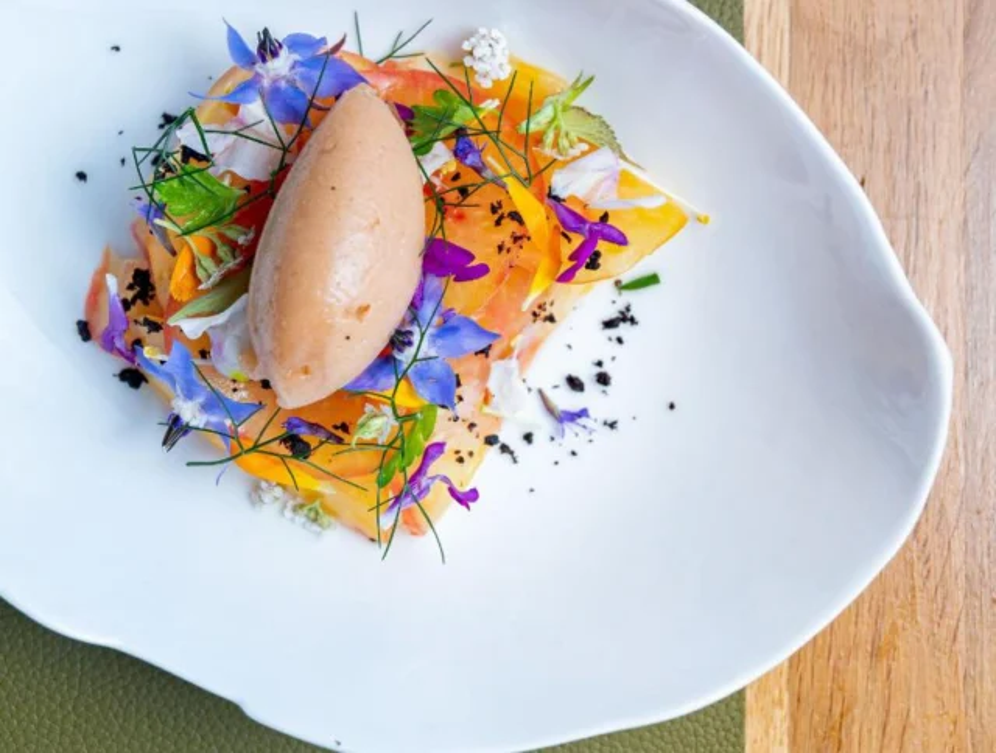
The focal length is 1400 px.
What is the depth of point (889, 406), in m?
0.248
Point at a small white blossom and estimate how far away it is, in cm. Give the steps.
Location: (487, 56)
Endpoints: (481, 27), (490, 86)
Size in the image = √((490 - 481)² + (86 - 27)²) = 60 px
Physical size ≈ 1.1 cm
Depth = focal length × physical size / size in the image = 1400 × 1.1 / 60 = 25.7 cm
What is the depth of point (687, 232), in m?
0.261
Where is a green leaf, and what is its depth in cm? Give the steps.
Location: (196, 198)
Endpoints: (153, 189), (235, 206)
Size in the image = √((235 - 153)² + (206 - 189)²) = 84 px
Physical size ≈ 1.4 cm
Depth = focal length × physical size / size in the image = 1400 × 1.4 / 84 = 23.3 cm
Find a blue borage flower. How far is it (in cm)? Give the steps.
Location: (287, 73)
Endpoints: (193, 95), (364, 80)
Size in the image = √((364 - 193)² + (95 - 80)²) = 172 px
Physical size ≈ 2.9 cm
Depth = focal length × physical size / size in the image = 1400 × 2.9 / 172 = 23.6 cm
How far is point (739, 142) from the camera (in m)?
0.251
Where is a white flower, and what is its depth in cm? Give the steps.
Location: (598, 182)
Endpoints: (556, 171), (666, 199)
Size in the image = √((666 - 556)² + (199 - 171)²) = 114 px
Physical size ≈ 2.0 cm
Depth = focal length × physical size / size in the image = 1400 × 2.0 / 114 = 24.6 cm
